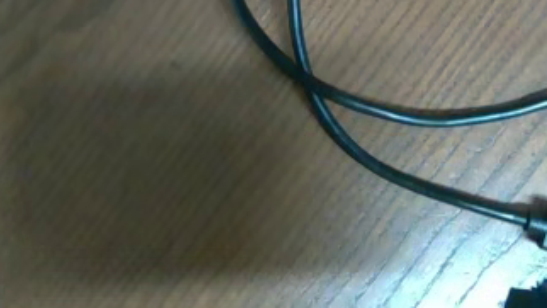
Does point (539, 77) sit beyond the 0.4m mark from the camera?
no
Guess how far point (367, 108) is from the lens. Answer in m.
approx. 0.195m
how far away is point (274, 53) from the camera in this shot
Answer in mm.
approx. 198mm
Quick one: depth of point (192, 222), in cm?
approx. 20.1cm
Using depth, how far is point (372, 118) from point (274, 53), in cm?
approx. 4.2cm
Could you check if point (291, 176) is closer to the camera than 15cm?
no
